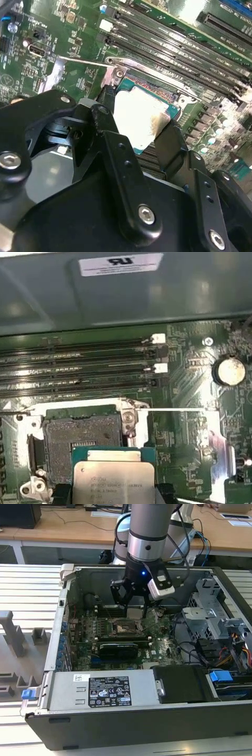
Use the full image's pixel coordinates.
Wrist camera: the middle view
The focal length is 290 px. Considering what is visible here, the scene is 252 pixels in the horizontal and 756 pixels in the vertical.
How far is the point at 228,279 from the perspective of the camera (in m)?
0.143

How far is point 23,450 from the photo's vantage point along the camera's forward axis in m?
0.212

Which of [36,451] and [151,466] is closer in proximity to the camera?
[151,466]

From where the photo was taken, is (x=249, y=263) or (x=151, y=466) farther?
(x=151, y=466)

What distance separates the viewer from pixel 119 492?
151 millimetres

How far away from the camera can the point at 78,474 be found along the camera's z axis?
0.500 feet

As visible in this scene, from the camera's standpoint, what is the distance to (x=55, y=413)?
21.4cm

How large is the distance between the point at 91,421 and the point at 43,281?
0.120 metres

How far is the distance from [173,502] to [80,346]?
129mm

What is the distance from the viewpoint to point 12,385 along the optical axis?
0.212m

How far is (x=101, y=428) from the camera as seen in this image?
0.213 m

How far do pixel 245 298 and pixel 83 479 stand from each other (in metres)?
0.142

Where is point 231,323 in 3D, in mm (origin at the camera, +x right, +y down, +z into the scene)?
(79, -41, 227)

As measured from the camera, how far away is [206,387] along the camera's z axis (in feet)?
0.739

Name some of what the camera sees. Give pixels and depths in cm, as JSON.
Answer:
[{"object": "green board", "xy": [188, 352], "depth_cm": 22.4}, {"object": "cpu", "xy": [113, 499], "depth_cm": 15.0}]

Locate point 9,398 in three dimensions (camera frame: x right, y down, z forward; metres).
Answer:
(-0.089, 0.015, 0.212)

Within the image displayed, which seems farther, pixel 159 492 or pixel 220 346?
pixel 220 346

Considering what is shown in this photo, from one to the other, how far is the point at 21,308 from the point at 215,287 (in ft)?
0.338
